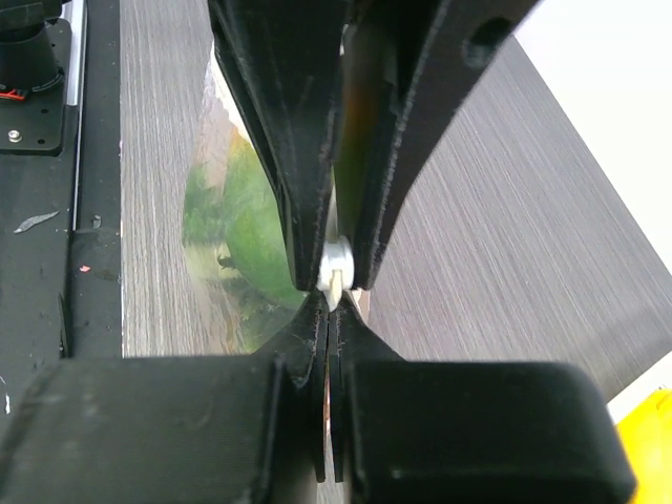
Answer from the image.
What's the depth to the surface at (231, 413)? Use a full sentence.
The photo places the surface at (231, 413) at a depth of 3 cm.
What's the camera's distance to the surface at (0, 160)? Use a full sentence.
The range from the camera to the surface at (0, 160) is 37 cm.
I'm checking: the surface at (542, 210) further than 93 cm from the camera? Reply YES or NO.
NO
